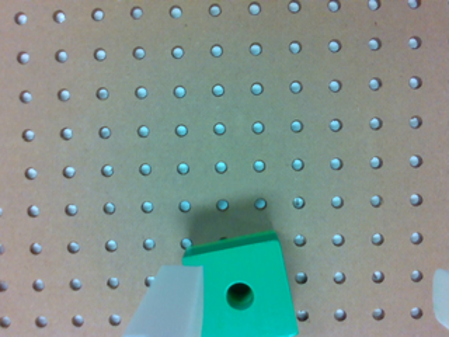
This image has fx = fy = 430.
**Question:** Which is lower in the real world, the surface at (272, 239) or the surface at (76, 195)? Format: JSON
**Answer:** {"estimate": "surface at (76, 195)"}

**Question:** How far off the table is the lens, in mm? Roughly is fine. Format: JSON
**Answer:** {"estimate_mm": 277}

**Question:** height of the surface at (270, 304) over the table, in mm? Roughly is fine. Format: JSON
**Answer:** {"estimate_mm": 30}

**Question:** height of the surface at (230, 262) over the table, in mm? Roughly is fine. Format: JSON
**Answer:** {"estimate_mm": 30}

